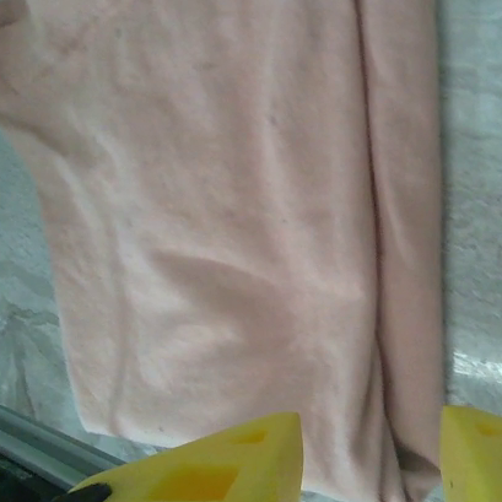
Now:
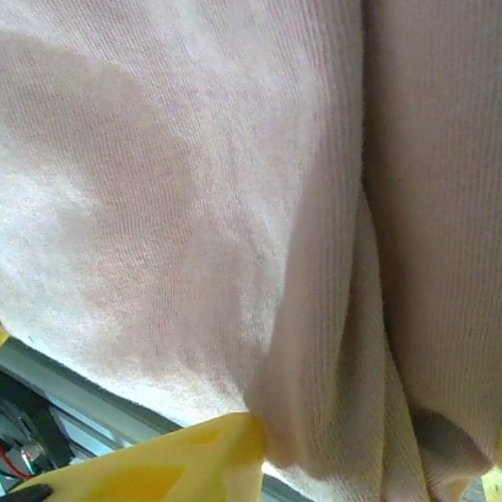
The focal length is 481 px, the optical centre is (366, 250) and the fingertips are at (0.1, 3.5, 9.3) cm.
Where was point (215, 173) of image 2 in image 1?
[306, 328]
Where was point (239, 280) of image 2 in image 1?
[314, 378]
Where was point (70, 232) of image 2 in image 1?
[221, 356]
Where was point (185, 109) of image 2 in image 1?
[294, 301]
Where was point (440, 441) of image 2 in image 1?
[408, 460]
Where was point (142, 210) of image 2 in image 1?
[264, 345]
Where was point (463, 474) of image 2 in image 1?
[420, 480]
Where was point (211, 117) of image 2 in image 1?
[308, 303]
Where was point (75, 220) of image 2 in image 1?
[225, 349]
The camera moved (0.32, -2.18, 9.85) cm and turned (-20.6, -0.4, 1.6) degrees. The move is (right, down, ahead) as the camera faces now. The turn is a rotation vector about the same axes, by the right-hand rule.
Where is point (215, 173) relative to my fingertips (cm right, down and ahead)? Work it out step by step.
Same point in image 1: (306, 328)
Lens distortion: small
Corrected for the turn = (306, 328) rotated by (20.6, 0.4, -1.6) degrees = (309, 155)
Parallax in x = 309 − 215 = 94 px
Pixels from centre = 309 − 366 = -57 px
Depth = (focal length × move right − pixels from centre × move ahead) / parallax = (481 × 0.32 − (-57) × 9.85) / 94 = (153.92 − (-561.45)) / 94 = 715.37 / 94 = 7.6 cm
Right of the camera = (x − centre x) × depth / focal length = (215 − 366) × 7.6 / 481 = -2.4 cm
Down from the camera = (y − centre y) × depth / focal length = (173 − 250) × 7.6 / 481 = -1.2 cm
Offset = (right, down, depth) − fingertips = (-2.4, -1.2, 7.6) − (0.1, 3.5, 9.3) = (-2.5, -4.7, -1.7) cm
Between the fingers? no
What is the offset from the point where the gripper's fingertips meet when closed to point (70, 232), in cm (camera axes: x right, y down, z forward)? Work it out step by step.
Same point in image 1: (221, 356)
Lens distortion: small
Corrected for the turn = (221, 356) rotated by (20.6, 0.4, -1.6) degrees = (227, 185)
Parallax in x = 227 − 70 = 157 px
Pixels from centre = 227 − 366 = -139 px
Depth = (focal length × move right − pixels from centre × move ahead) / parallax = (481 × 0.32 − (-139) × 9.85) / 157 = (153.92 − (-1369.15)) / 157 = 1523.07 / 157 = 9.7 cm
Right of the camera = (x − centre x) × depth / focal length = (70 − 366) × 9.7 / 481 = -6.0 cm
Down from the camera = (y − centre y) × depth / focal length = (232 − 250) × 9.7 / 481 = -0.4 cm
Offset = (right, down, depth) − fingertips = (-6.0, -0.4, 9.7) − (0.1, 3.5, 9.3) = (-6.1, -3.9, 0.4) cm
Between the fingers? no
